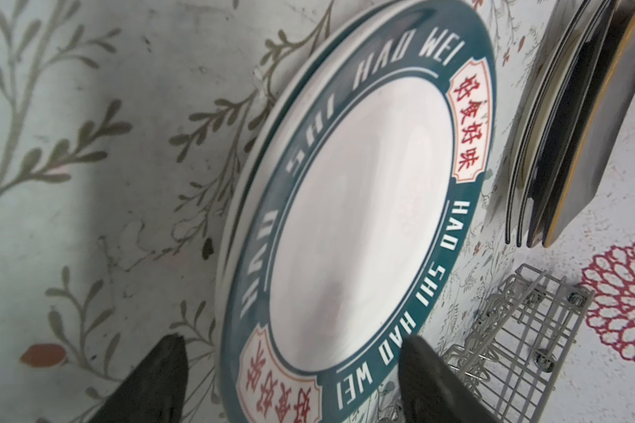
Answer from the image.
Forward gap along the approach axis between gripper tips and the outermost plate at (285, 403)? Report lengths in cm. 1.6
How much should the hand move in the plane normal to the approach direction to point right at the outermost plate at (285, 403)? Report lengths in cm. left by 0.2 and down by 5.0
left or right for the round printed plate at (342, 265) right
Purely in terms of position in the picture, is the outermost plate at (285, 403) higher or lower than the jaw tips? lower
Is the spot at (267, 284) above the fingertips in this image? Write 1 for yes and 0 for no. 1
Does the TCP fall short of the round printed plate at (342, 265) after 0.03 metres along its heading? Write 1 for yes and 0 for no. 1
